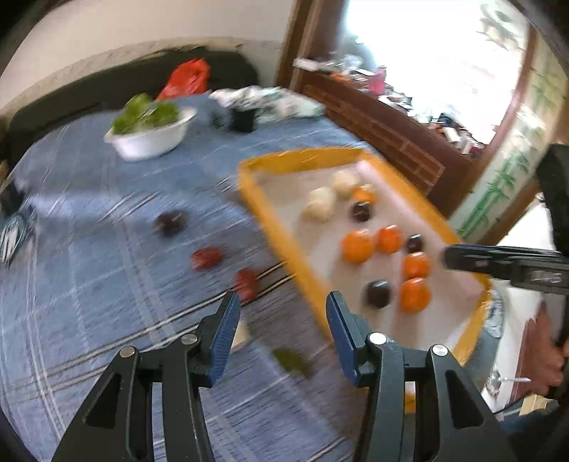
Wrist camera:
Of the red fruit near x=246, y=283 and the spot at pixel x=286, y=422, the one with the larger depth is the red fruit near x=246, y=283.
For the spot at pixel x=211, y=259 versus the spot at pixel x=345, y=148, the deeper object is the spot at pixel x=345, y=148.
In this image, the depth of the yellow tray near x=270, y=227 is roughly 21.4 cm.
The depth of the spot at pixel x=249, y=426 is 11.6 cm.
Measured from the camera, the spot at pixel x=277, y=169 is 28.5 cm away.
